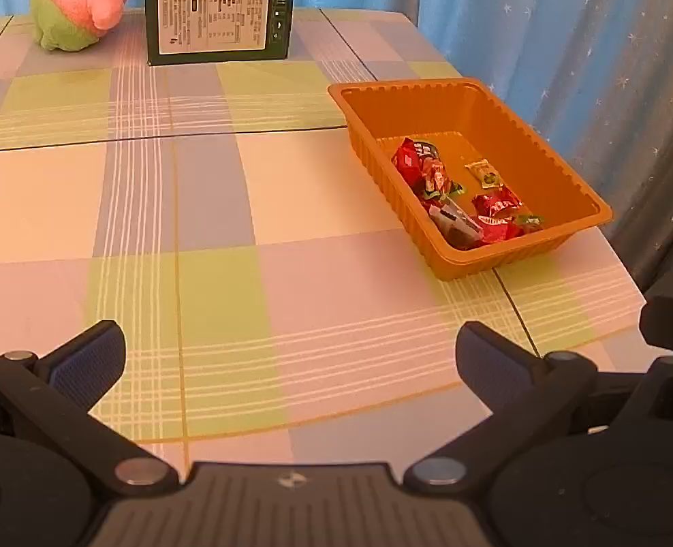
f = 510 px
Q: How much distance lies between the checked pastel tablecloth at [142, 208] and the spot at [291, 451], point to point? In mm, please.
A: 268 mm
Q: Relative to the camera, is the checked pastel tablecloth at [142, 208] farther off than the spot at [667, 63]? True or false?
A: false
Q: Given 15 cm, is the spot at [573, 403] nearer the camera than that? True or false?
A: true
